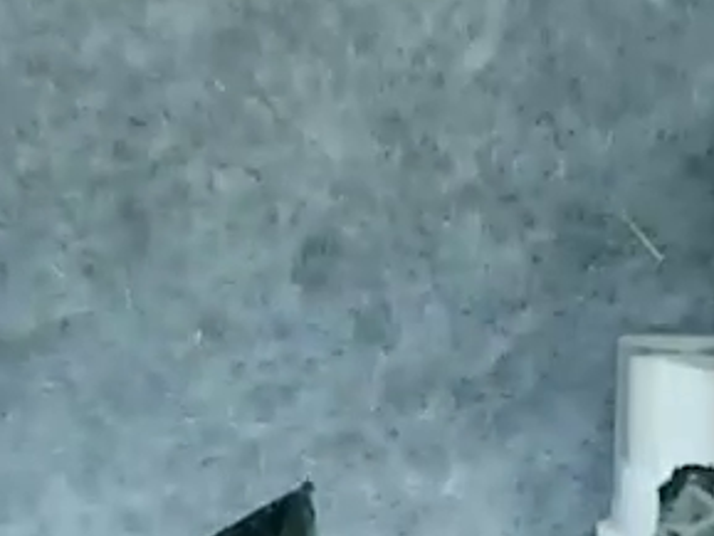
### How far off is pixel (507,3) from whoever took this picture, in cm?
14.6 centimetres.

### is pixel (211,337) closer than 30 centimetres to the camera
Yes.

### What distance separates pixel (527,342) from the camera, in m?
0.148 metres.

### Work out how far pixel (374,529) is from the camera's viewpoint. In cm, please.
15.1 centimetres.

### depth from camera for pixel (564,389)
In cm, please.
14.8 centimetres.

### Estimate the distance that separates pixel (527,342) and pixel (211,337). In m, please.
0.043 metres.

